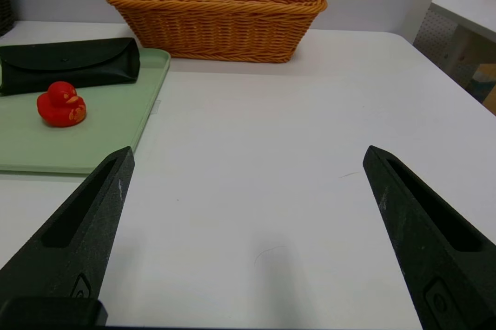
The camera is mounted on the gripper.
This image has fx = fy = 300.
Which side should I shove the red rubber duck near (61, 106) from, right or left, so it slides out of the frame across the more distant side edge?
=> left
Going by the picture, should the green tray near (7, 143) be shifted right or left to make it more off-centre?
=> left
